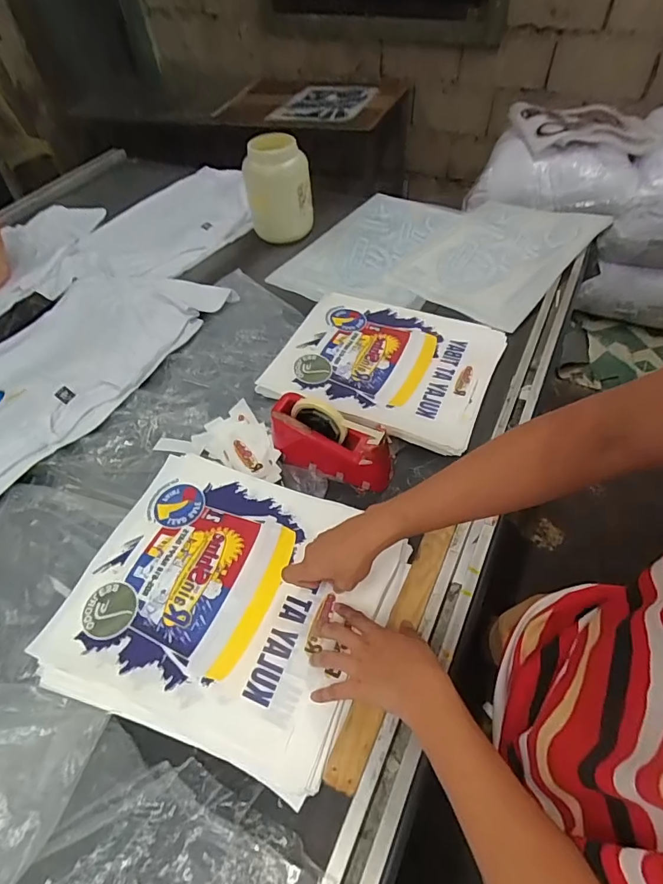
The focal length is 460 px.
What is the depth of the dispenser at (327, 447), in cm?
73.4
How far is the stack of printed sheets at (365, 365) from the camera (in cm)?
89.2
